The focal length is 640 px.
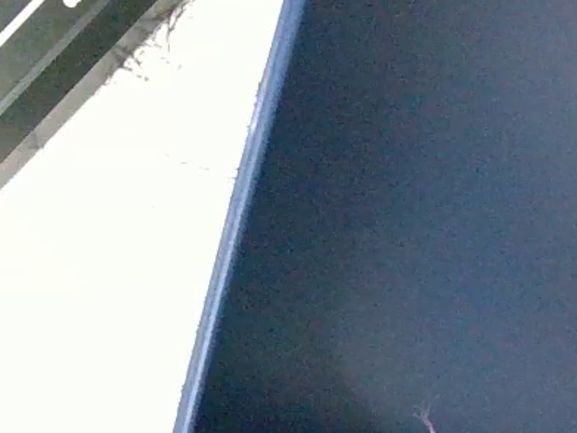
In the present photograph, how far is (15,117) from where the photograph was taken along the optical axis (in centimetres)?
14.8

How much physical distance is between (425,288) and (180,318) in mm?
62

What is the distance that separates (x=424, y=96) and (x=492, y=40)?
0.02 m

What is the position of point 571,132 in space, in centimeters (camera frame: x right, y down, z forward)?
(7.2, -2.2, 15.3)

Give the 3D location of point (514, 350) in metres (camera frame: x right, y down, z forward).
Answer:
(0.061, 0.037, 0.163)

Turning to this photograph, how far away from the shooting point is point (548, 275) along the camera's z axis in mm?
159

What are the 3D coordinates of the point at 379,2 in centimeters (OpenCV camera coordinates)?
(2.2, -5.0, 15.2)

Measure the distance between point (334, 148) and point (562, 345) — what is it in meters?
0.08

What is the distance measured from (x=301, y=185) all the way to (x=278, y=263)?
2.0 centimetres

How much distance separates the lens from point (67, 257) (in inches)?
6.48

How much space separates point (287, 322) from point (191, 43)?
0.07 metres

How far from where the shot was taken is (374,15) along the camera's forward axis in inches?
5.99

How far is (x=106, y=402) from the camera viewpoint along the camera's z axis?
0.17 m

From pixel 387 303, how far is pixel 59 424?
8.8cm

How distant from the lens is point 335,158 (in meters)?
0.16

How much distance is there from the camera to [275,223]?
0.16 m

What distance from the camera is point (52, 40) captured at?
143 mm

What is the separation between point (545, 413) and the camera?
16.5 cm
